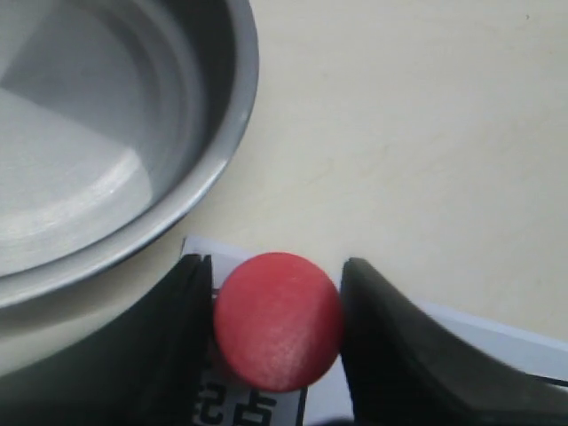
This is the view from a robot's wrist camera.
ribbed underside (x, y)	Not in frame.
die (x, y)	No die visible.
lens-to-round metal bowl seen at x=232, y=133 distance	13 centimetres.
